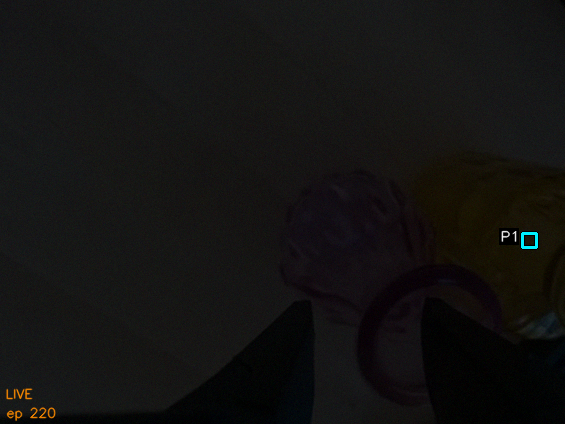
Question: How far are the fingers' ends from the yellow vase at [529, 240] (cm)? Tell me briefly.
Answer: Measured at the fingertips, my distance to the yellow vase at [529, 240] is 6.2 cm.

